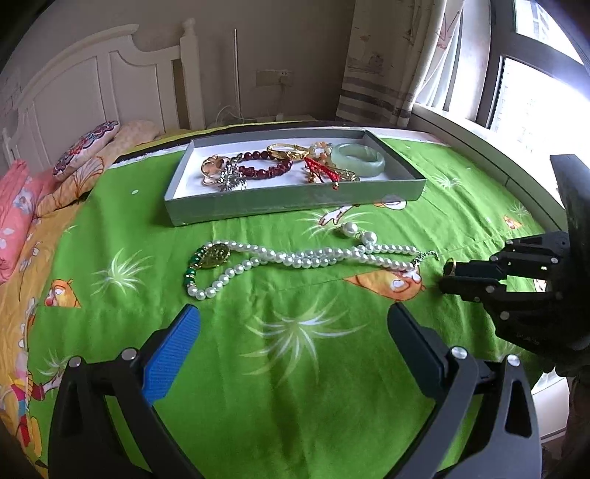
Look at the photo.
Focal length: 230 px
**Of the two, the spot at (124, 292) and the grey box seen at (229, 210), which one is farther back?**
the grey box seen at (229, 210)

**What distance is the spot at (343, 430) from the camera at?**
0.10 m

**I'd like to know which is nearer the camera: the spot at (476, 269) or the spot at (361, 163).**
the spot at (476, 269)

